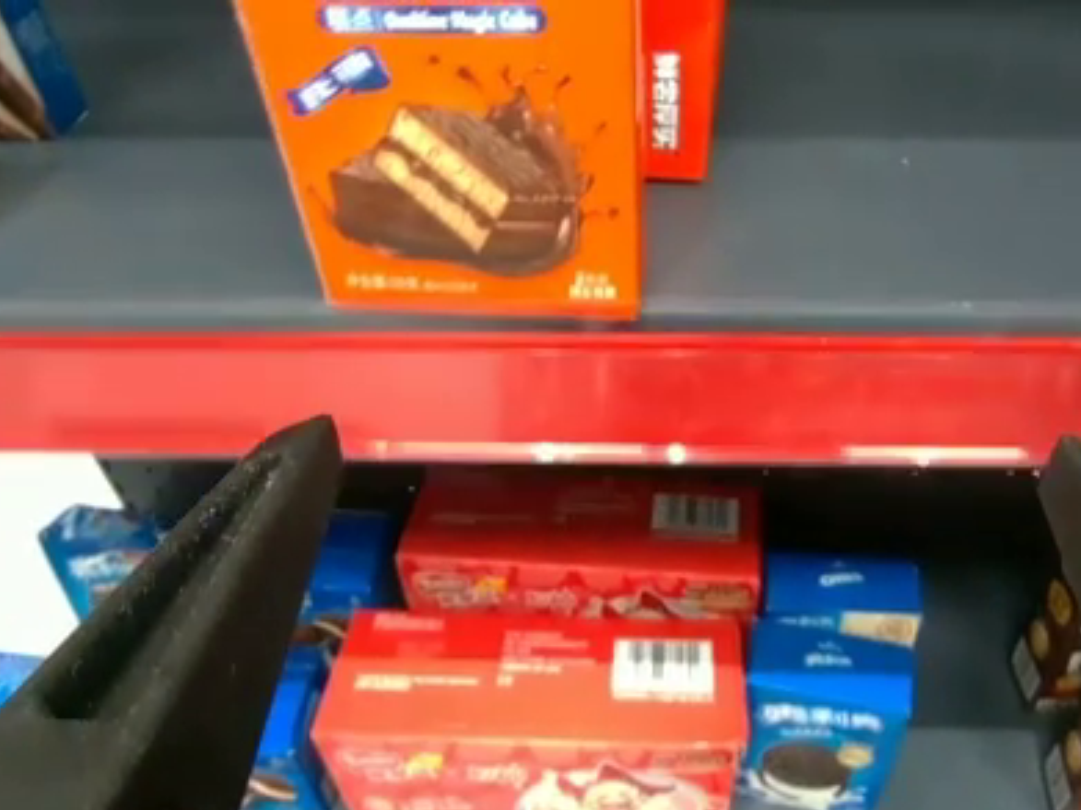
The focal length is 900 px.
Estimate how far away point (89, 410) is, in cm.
30.7
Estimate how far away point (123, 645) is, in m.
0.087
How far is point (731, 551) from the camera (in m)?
0.573
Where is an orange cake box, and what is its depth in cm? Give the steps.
Location: (457, 109)
Edge pixels: (286, 158), (640, 158)
Apparent size = 640 - 286 = 354 px
Actual size ≈ 10.4 cm
Depth = focal length × actual size / apparent size = 900 × 10.4 / 354 = 26.4 cm
